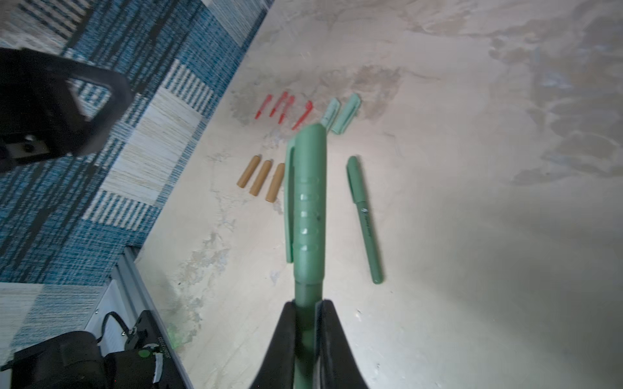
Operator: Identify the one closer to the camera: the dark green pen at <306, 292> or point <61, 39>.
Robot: The dark green pen at <306, 292>
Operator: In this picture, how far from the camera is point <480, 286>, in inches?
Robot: 7.0 in
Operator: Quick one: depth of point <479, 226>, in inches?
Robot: 7.6 in
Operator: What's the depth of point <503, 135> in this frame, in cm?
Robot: 20.5 cm
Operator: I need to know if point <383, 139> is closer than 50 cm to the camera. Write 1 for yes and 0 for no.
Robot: 1
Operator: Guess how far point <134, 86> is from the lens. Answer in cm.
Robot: 47.4 cm
